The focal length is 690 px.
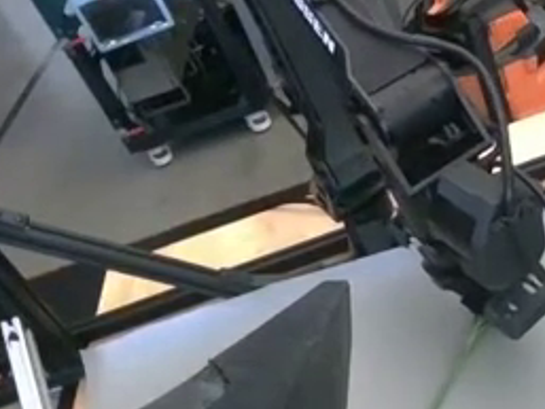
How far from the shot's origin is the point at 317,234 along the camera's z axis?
795 mm

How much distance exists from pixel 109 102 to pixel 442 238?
2.566m

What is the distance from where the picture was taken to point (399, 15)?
113.84 inches

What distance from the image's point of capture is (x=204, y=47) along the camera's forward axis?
2836 mm

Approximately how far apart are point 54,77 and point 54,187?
1.341 meters

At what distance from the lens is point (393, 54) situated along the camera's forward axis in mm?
467

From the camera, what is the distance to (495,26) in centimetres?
177.6

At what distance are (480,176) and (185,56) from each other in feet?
8.144

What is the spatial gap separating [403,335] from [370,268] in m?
0.107

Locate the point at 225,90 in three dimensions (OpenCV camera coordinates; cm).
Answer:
(-17.7, -47.8, 294.0)

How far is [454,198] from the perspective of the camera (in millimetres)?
445

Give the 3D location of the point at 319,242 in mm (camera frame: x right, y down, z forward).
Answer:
(55, 42, 772)

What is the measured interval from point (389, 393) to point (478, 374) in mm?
81

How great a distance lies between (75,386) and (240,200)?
173.9 centimetres

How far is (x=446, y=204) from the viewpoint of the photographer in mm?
456

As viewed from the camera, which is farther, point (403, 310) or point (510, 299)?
point (403, 310)

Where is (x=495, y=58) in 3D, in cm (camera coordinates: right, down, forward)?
(60.0, -39.6, 177.0)

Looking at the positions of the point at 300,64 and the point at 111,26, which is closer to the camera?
the point at 300,64

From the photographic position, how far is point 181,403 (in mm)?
69

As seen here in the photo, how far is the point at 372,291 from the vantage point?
27.54 inches

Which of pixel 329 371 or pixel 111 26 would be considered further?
pixel 111 26

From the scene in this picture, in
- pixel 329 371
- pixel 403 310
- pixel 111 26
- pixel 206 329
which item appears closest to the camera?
pixel 329 371

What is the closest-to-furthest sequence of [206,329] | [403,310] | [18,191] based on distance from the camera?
[403,310] → [206,329] → [18,191]
